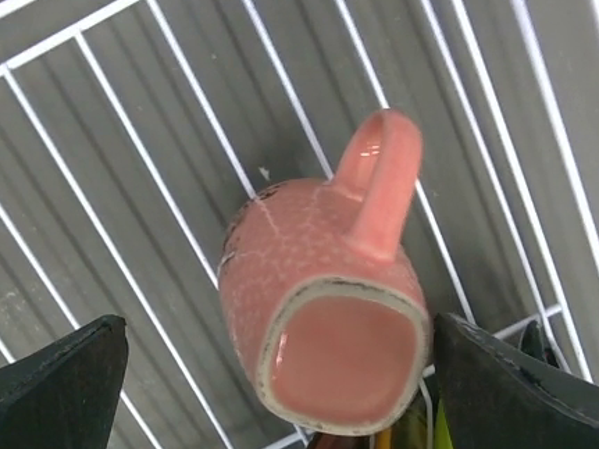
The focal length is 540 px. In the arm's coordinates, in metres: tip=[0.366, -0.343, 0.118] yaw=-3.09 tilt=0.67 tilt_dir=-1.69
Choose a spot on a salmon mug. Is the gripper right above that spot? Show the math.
Salmon mug: at (327, 316)
Going straight down, the gripper lands at: (277, 327)
Gap right in the image ~ 0.011 m
Gap up in the image ~ 0.007 m
Image right, in the arm's axes = (cos(yaw), sin(yaw)) = (cos(-3.09), sin(-3.09)) = (-0.999, -0.052)
Image up, in the arm's axes = (-sin(yaw), cos(yaw)) = (0.052, -0.999)
Move = gap right * image right + gap up * image up = 0.011 * (-0.999, -0.052) + 0.007 * (0.052, -0.999) = (-0.011, -0.008) m
New position = tip + move = (0.366, -0.343) + (-0.011, -0.008) = (0.355, -0.351) m
Distance to move = sqrt((-0.011)**2 + (-0.008)**2) = 0.014 m
Lined up (within 0.02 m)? 0.014 < 0.02, so yes
